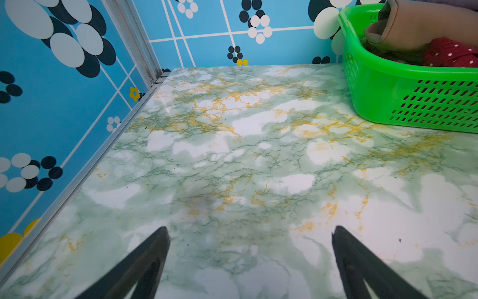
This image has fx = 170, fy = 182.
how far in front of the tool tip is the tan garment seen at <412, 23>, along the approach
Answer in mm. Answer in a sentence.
It's 202 mm.
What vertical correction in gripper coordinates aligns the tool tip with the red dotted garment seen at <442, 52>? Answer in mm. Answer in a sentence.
Shift 86 mm up.
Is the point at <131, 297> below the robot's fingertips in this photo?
Yes.
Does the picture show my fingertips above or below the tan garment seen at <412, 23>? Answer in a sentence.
In the picture, the fingertips are below the tan garment seen at <412, 23>.
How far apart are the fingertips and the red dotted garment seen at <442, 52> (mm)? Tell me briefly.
Something like 309 mm.
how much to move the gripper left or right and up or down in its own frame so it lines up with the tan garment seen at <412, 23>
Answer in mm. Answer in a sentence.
It's 220 mm to the right and 118 mm up.
